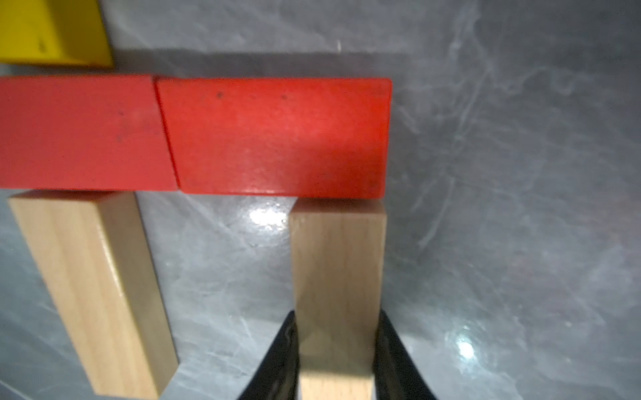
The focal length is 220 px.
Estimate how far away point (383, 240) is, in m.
0.067
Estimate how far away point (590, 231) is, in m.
0.078
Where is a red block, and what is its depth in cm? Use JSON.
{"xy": [261, 136], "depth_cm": 6.0}
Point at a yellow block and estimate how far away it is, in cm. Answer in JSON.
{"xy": [72, 40], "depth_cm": 5.8}
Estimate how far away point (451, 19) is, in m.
0.061
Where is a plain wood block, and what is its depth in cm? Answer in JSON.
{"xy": [337, 229], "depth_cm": 6.6}
